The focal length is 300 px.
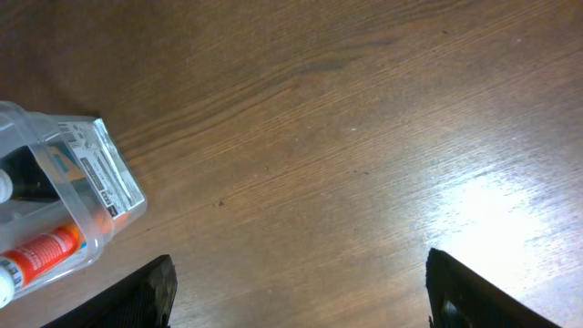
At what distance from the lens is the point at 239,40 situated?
0.279 m

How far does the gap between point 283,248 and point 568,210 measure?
0.946 feet

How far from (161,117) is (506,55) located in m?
0.334

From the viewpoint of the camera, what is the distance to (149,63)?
288mm

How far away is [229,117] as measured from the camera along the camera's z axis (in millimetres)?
293

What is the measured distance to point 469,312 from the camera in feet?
0.237

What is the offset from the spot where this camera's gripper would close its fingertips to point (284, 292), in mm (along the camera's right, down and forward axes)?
(-5, 109, 231)

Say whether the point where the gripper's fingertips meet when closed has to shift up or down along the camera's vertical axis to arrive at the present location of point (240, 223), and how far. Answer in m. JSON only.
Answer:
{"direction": "down", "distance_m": 0.029}

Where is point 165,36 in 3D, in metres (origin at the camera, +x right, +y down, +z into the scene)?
(-0.119, -0.121, 0.282)

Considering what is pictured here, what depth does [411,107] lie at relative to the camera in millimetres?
282

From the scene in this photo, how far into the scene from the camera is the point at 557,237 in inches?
11.69

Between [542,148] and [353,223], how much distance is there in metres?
0.194

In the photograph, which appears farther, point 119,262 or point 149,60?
point 119,262

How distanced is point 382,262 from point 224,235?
17.0cm

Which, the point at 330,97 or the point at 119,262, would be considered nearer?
the point at 330,97

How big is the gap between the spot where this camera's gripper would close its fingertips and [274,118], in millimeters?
212

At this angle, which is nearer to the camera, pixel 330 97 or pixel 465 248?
pixel 330 97

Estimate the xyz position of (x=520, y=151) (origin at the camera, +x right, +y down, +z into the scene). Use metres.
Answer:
(0.224, -0.011, 0.284)

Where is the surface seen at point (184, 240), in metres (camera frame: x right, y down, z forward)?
(-0.114, 0.085, 0.321)

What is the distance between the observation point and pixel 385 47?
0.273 metres

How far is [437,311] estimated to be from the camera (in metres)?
0.088

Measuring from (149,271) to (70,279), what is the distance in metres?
0.351

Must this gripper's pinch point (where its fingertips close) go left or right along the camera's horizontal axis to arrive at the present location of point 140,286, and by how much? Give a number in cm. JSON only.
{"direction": "left", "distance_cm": 3.7}

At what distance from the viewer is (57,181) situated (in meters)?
0.212

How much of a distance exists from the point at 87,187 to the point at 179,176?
0.086 meters
